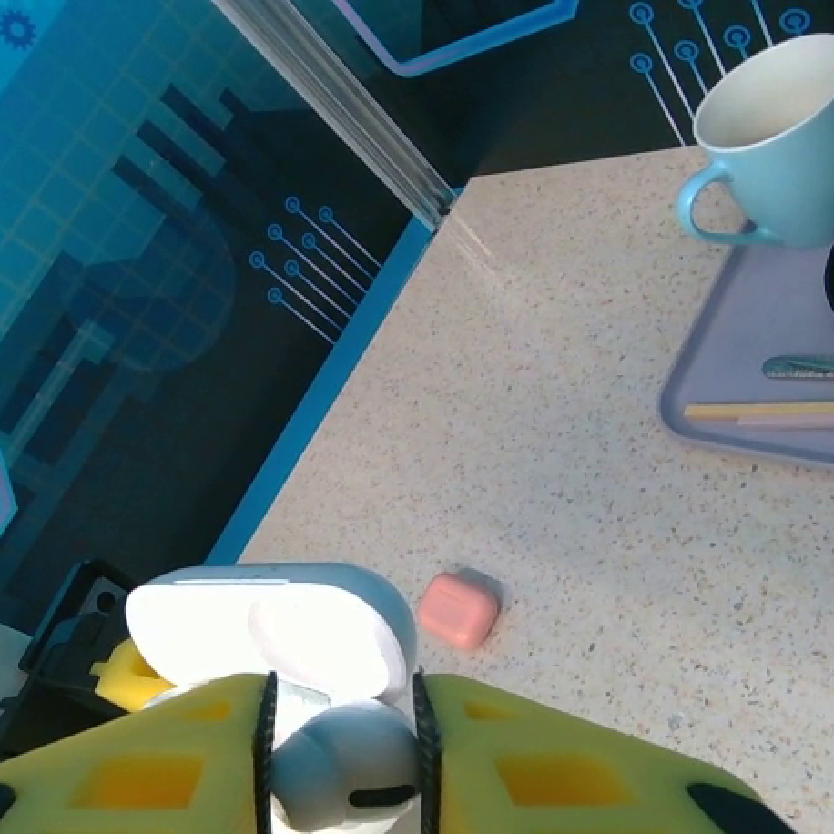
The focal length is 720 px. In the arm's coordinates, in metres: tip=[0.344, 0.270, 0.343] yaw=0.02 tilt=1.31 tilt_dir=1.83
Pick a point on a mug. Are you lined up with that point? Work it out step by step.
Mug: pixel (780, 173)
Going straight down, the gripper lands at: (346, 709)
Error right in the image ≈ 0.123 m
Error up in the image ≈ 0.352 m
Image right, in the arm's axes = (cos(yaw), sin(yaw)) = (cos(0.02), sin(0.02)) = (1.000, 0.020)
Image up, in the arm's axes = (-sin(yaw), cos(yaw)) = (-0.020, 1.000)
Move = error right · image right + error up · image up = 0.123 · (1.000, 0.020) + 0.352 · (-0.020, 1.000) = (0.116, 0.354) m
Goal = tip + move = (0.344, 0.270) + (0.116, 0.354) = (0.460, 0.624) m
Distance to move = √(0.116² + 0.354²) = 0.373 m
Lined up (within 0.02 m)? 0.373 ≥ 0.02, so no
